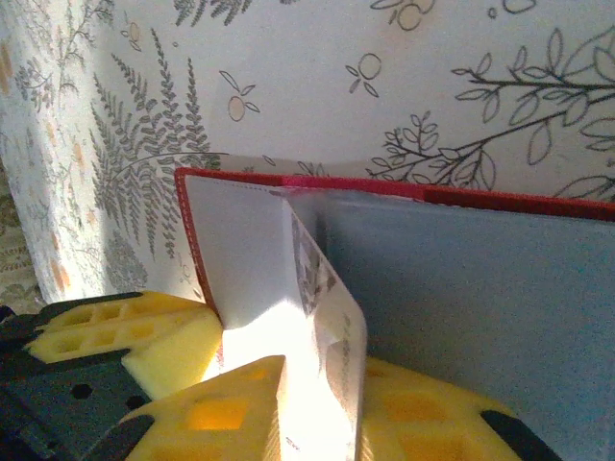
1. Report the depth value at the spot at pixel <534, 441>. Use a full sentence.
The distance between the lens and the spot at pixel <534, 441> is 0.055 metres.
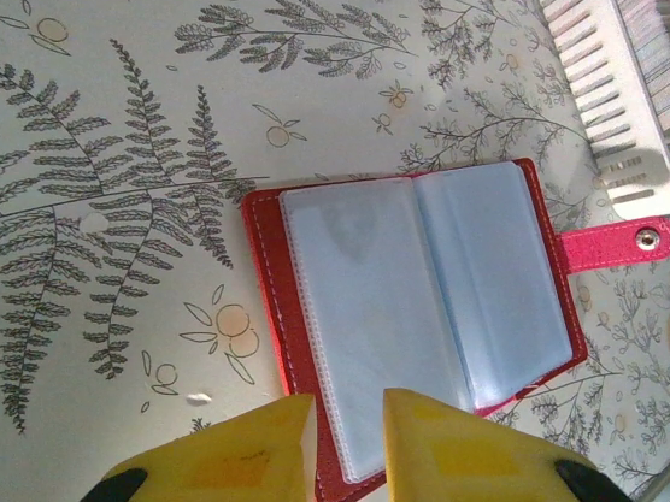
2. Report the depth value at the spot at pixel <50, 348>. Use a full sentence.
The distance between the lens and the spot at pixel <50, 348> is 0.121 metres.
